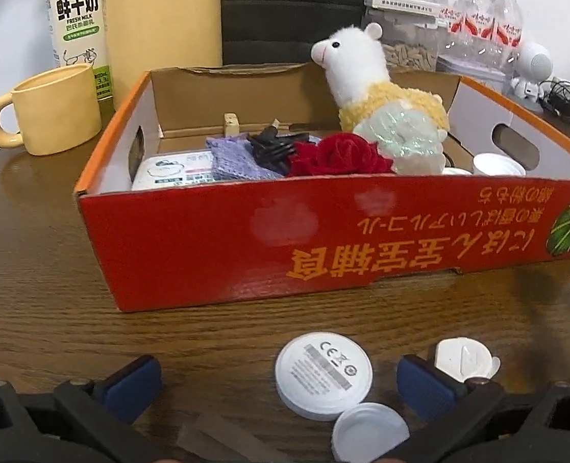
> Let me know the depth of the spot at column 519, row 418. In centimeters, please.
7.6 cm.
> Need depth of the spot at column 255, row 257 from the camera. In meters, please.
0.170 m.
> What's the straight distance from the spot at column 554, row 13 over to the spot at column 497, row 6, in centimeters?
16.6 cm.
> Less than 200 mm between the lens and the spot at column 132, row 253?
Yes.
